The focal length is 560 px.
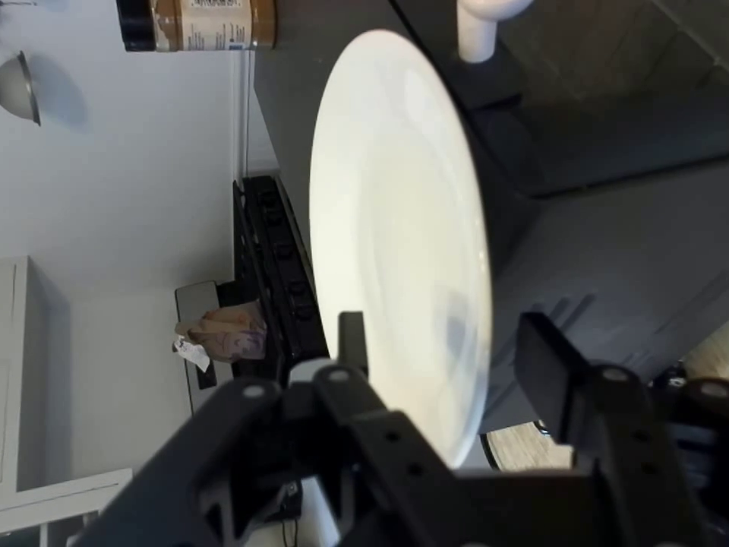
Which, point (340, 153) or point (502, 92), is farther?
point (340, 153)

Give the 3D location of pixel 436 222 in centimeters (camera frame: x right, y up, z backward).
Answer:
(2.5, 1.7, -19.4)

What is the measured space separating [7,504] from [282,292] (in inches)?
35.86

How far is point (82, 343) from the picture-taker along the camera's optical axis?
6.638ft

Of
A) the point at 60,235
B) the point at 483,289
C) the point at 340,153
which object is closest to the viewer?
the point at 483,289

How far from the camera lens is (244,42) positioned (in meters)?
0.38

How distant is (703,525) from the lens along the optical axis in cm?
7.5

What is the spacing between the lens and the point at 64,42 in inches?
57.09

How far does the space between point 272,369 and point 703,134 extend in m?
1.48

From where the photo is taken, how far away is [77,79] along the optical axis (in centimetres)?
153.2

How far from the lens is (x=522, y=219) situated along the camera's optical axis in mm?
159

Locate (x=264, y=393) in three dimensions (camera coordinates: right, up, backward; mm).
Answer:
(-21, -25, -116)

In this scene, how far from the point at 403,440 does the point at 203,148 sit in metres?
1.89

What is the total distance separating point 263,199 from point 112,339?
80.2cm

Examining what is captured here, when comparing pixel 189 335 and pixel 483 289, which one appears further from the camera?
pixel 189 335

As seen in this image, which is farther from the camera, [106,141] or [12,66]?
[106,141]

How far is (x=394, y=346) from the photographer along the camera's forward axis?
249 millimetres

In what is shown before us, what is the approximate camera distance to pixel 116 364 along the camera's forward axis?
198.9 centimetres

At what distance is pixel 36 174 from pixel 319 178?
1.76m

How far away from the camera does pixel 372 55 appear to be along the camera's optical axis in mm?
196

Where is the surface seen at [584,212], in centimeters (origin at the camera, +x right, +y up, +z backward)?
(6.4, 1.8, -16.4)

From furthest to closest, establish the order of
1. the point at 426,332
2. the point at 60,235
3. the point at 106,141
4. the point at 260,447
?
the point at 60,235 > the point at 106,141 > the point at 426,332 > the point at 260,447

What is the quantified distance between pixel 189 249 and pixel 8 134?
2.452 feet
